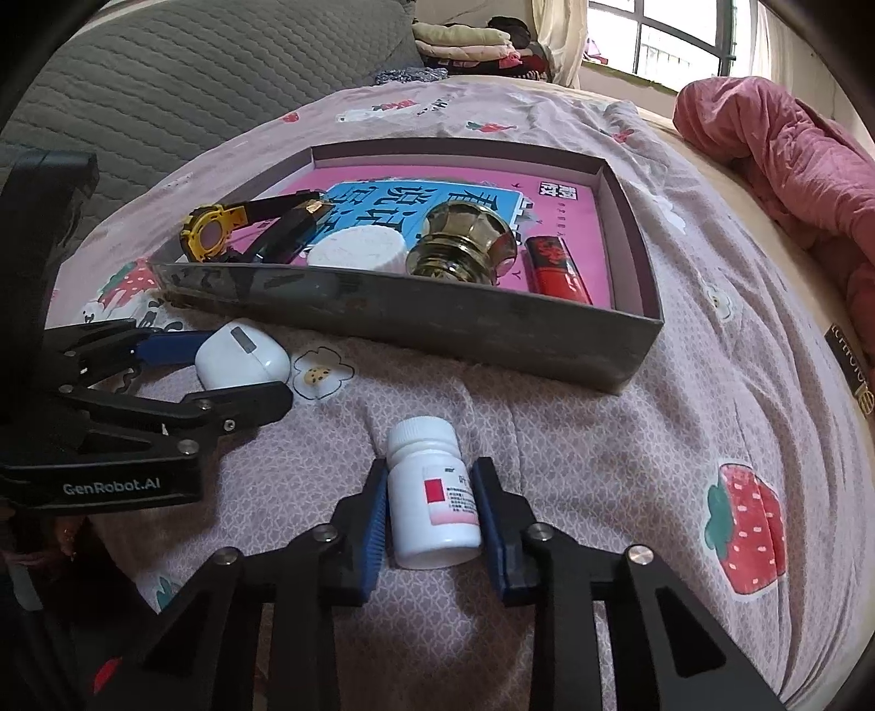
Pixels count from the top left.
farther one between the small white plastic pill bottle at (x=432, y=510) and the white round cap at (x=411, y=435) = the white round cap
